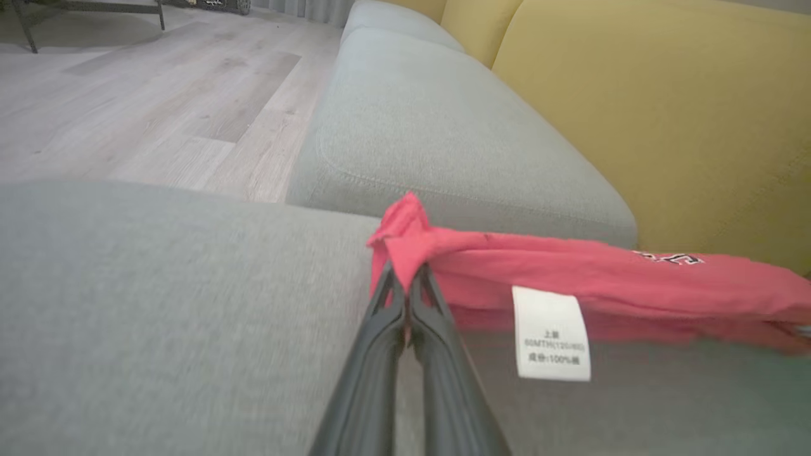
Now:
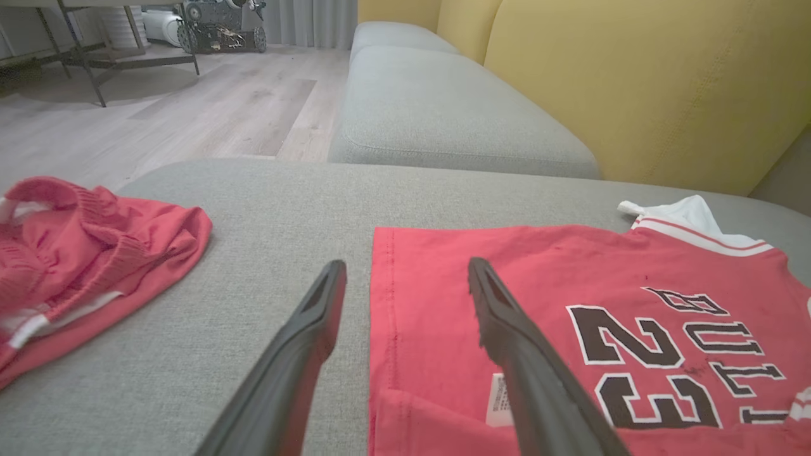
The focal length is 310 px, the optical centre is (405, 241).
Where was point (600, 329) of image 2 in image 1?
out of view
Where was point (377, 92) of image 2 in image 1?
[370, 90]
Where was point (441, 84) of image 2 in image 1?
[451, 90]
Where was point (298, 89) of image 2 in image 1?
[278, 63]
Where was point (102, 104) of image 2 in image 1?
[34, 49]
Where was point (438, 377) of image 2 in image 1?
out of view
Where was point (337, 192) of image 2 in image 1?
[275, 314]
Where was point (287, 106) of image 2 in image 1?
[262, 81]
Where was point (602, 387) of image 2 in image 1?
out of view
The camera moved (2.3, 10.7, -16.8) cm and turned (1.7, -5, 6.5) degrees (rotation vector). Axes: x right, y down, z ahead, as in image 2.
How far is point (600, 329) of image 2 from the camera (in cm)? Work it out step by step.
Same point in image 1: out of view, so can't triangulate
Estimated depth ≈ 21.8 cm
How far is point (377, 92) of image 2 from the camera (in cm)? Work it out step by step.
Same point in image 1: (370, 90)
Lens distortion: small
Corrected for the turn = (370, 90) rotated by (-1.7, 5, -6.5) degrees = (381, 106)
Shift in y = 106 - 92 = 14 px
Pixels from centre = 106 - 241 = -135 px
Depth = (focal length * move down - pixels from centre * move ahead) / shift = (310 * 10.7 - (-135) * (-16.8)) / 14 = (3317 - 2268) / 14 = 1049 / 14 = 74.9 cm
